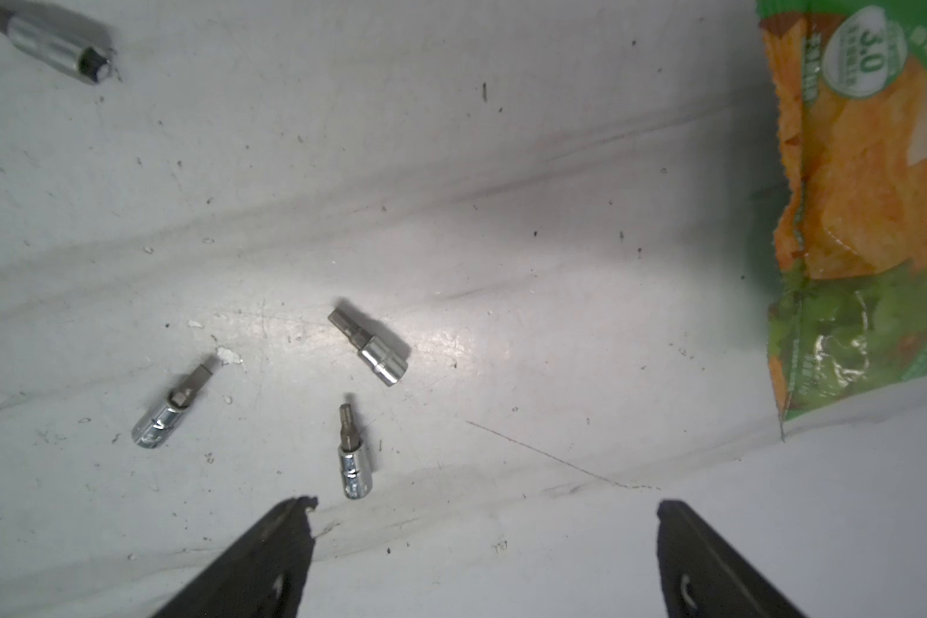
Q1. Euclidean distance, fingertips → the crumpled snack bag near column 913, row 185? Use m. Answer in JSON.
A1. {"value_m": 0.151}

